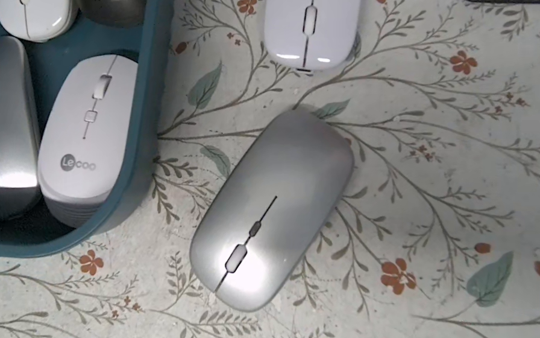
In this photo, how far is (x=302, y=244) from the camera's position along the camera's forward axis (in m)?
0.218

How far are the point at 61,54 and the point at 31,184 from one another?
8.6 cm

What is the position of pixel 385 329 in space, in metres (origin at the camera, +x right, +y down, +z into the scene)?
(0.064, 0.083, 0.232)

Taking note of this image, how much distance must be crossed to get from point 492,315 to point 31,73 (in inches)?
12.35

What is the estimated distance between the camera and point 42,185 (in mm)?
220

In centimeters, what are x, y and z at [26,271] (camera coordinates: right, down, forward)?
(-15.1, 5.9, 24.4)

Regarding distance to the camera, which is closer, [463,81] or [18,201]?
[18,201]

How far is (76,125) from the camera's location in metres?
0.225

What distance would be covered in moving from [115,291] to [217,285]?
0.221 ft

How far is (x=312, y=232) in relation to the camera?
0.721 ft

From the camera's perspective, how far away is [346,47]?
24.2 cm

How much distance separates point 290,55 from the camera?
0.244 metres

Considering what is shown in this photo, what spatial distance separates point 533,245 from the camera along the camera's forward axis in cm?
23.6

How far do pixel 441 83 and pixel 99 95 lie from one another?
0.206m

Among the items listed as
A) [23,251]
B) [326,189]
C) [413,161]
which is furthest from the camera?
[413,161]

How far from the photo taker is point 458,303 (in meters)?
0.233

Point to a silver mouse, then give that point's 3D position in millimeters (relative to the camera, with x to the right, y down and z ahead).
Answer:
(271, 207), at (0, 19, 219)

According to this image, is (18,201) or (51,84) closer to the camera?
(18,201)
